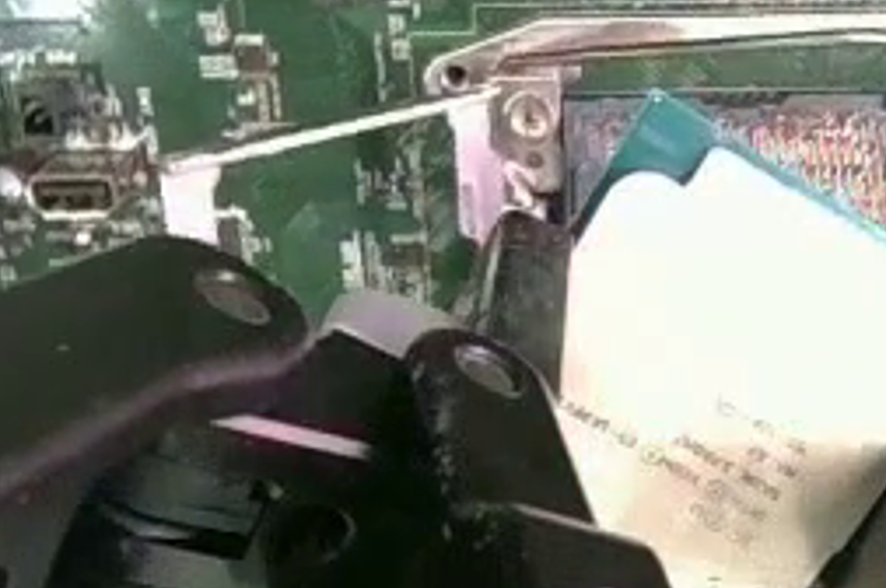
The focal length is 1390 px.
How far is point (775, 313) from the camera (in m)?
0.144
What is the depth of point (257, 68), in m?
0.225
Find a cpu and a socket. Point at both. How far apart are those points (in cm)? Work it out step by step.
Cpu: at (761, 393), depth ≈ 14.6 cm
Socket: at (828, 152), depth ≈ 23.3 cm
Difference in the image plane ≈ 4.9 cm
Depth difference = 23.3 - 14.6 = 8.7 cm
Total distance = √(difference in the image plane² + depth difference²) = √(4.9² + 8.7²) = 10.0 cm
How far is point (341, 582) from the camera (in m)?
0.108
